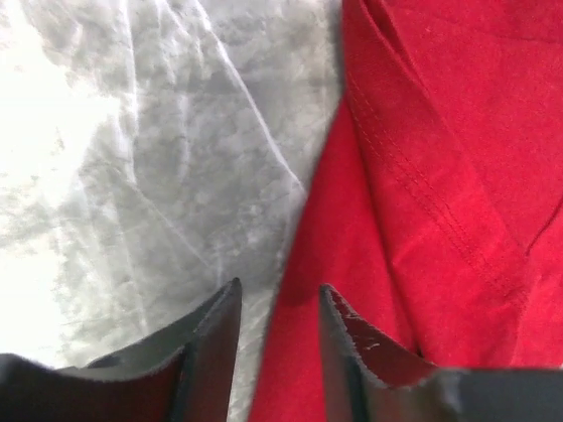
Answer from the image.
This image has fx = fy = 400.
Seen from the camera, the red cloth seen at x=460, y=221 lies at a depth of 18.2 centimetres.
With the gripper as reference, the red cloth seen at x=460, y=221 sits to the right.
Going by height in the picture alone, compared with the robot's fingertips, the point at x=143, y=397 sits lower.
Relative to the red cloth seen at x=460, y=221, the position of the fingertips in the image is lower.
